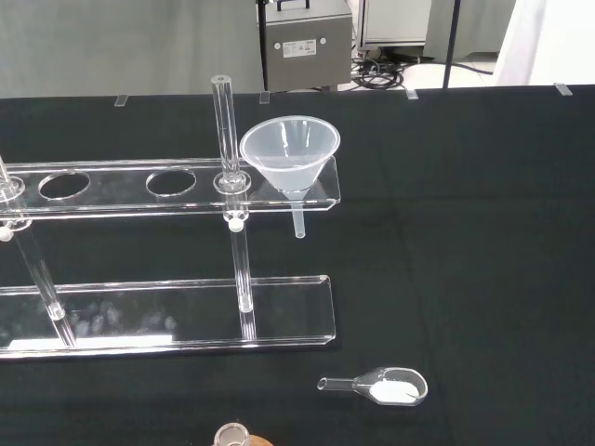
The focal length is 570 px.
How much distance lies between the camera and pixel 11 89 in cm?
172.0

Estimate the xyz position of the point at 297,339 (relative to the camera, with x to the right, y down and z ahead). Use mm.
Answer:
(-3, 126, 618)

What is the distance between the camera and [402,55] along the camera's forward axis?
2415 mm

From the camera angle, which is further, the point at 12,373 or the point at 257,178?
the point at 12,373

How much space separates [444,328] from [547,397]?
119 mm

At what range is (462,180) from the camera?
84.3cm

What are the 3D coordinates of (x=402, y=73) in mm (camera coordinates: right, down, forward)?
(426, -631, 2391)

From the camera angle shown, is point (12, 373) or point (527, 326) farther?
point (527, 326)

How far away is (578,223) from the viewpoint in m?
0.77

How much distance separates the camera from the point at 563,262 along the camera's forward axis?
0.71 meters

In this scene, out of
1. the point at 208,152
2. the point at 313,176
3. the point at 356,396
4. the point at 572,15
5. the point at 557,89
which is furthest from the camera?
the point at 572,15

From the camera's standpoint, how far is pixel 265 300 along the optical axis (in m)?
0.66

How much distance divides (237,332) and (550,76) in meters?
1.37

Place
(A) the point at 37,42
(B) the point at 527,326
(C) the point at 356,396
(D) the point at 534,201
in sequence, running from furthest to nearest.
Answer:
(A) the point at 37,42, (D) the point at 534,201, (B) the point at 527,326, (C) the point at 356,396

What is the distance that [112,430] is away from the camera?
21.21 inches

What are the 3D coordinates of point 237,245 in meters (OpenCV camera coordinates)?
(-0.064, 0.022, 0.575)

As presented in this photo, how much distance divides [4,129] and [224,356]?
0.62 meters

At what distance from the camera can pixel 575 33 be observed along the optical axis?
60.21 inches

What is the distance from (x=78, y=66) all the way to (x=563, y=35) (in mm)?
1390

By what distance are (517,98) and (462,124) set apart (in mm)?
148

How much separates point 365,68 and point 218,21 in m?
0.86

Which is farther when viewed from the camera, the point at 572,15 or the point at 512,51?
the point at 512,51

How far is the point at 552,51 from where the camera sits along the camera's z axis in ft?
5.23
